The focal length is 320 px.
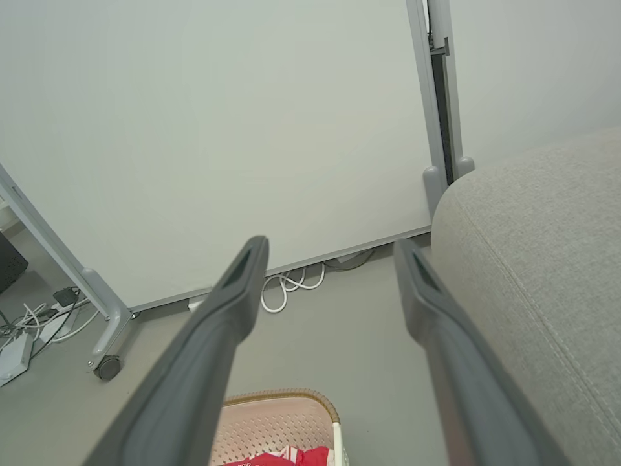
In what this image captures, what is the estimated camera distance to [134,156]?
0.73 m

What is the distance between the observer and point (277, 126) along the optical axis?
68.9cm

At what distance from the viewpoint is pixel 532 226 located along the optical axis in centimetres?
29.7

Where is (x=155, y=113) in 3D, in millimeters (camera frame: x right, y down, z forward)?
(-329, -253, 684)

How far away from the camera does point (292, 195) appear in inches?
30.55

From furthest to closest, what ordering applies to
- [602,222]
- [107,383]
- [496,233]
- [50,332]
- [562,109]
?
[50,332] → [107,383] → [562,109] → [496,233] → [602,222]

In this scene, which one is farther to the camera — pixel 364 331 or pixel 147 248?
pixel 147 248

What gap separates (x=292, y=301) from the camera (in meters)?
0.88

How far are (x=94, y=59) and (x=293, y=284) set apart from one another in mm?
691

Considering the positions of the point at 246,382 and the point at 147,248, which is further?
the point at 147,248

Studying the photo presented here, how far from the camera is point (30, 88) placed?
66.2cm

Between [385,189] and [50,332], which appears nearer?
[385,189]

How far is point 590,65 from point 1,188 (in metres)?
1.35

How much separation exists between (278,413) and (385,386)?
21.4 centimetres

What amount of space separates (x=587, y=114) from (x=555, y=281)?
661 millimetres

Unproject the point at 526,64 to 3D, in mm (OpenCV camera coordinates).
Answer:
(443, -348, 601)

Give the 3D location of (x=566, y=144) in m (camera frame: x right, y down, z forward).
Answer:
(0.355, -0.123, 0.403)

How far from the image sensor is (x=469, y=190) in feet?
1.37

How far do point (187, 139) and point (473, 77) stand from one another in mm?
626

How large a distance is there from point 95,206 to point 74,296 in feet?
2.33

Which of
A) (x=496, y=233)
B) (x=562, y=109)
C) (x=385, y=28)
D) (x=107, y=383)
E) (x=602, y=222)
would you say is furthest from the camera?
(x=107, y=383)

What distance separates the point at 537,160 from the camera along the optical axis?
1.273 feet

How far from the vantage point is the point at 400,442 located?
0.50m
